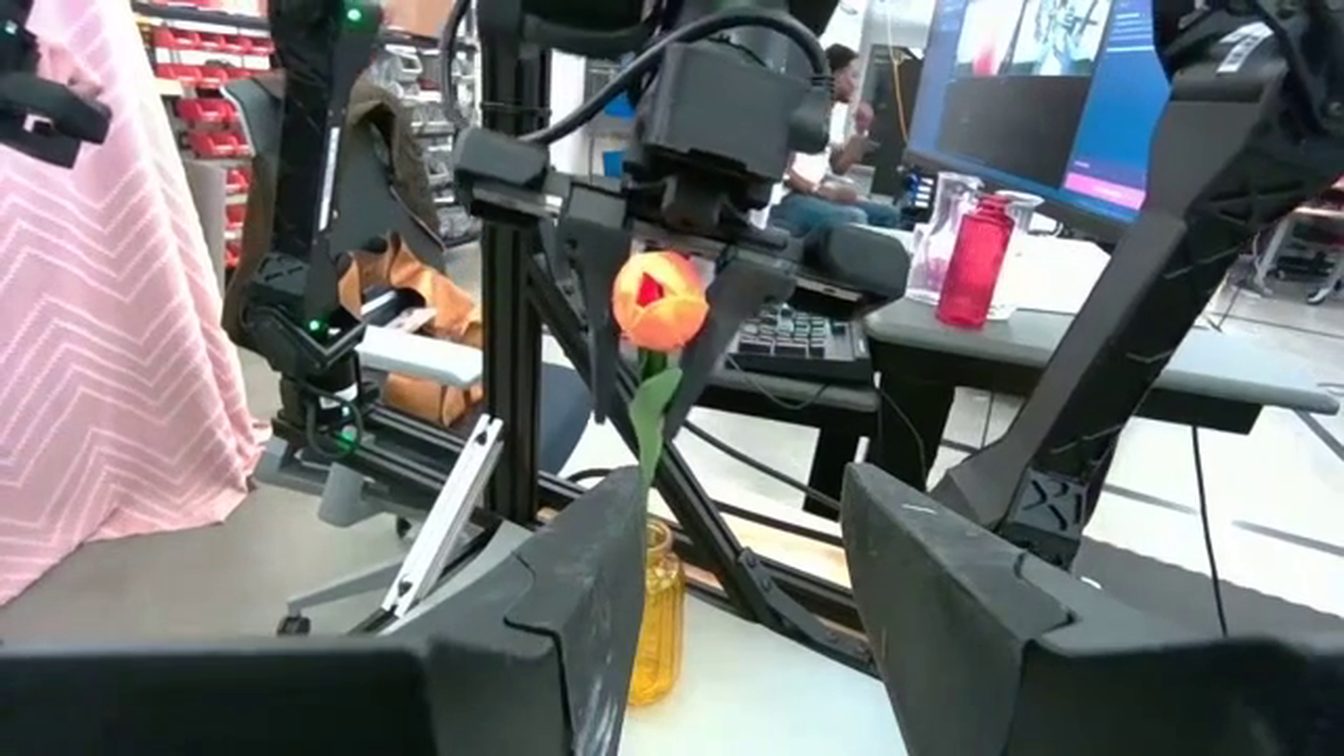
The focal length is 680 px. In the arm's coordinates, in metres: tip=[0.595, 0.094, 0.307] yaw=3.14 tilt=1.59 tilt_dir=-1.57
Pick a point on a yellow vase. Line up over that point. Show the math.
Yellow vase: at (664, 576)
Where the gripper would land: below the image
Offset right in the image ≈ 0.006 m
Offset up in the image ≈ 0.251 m
Image right, in the arm's axes = (cos(yaw), sin(yaw)) = (cos(3.14), sin(3.14)) = (-1.000, 0.002)
Image up, in the arm's axes = (-sin(yaw), cos(yaw)) = (-0.002, -1.000)
Move = offset right × image right + offset up × image up = 0.006 × (-1.000, 0.002) + 0.251 × (-0.002, -1.000) = (-0.007, -0.251) m
Goal = tip + move = (0.595, 0.094) + (-0.007, -0.251) = (0.588, -0.157) m
Length of the move = √((-0.007)² + (-0.251)²) = 0.251 m
Lined up before the move (within 0.02 m)? 0.251 ≥ 0.02, so no
